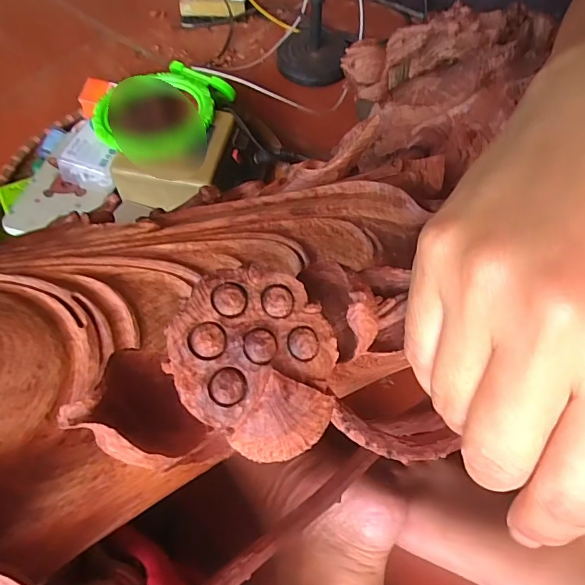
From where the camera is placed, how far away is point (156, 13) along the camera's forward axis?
0.694m

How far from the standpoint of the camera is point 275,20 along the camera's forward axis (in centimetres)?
68.0

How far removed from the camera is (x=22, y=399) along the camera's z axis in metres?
0.134

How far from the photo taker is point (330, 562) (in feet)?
1.023

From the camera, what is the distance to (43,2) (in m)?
0.709

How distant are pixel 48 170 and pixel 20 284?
0.395m

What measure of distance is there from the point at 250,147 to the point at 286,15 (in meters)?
0.331

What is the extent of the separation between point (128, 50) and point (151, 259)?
24.16 inches

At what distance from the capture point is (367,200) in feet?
0.693

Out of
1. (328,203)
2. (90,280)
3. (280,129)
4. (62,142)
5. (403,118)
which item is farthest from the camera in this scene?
(280,129)

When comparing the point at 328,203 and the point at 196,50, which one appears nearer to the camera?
the point at 328,203

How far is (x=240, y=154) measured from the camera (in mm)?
495

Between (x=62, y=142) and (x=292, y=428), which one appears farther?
(x=62, y=142)

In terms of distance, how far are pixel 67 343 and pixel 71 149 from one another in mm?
387

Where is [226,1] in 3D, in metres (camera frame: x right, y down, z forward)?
(-0.099, -0.439, 0.676)

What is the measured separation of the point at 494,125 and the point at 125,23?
62.5cm

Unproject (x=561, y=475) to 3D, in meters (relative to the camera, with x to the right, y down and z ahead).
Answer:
(0.064, 0.044, 0.107)

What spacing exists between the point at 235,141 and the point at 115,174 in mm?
131

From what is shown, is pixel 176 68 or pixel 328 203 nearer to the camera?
pixel 328 203

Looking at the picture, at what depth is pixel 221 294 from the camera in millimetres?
115

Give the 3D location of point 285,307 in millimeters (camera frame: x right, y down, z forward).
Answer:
(-2, 4, 120)

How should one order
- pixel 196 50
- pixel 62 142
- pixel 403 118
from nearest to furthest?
pixel 403 118
pixel 62 142
pixel 196 50

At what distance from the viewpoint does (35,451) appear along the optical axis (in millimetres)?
137
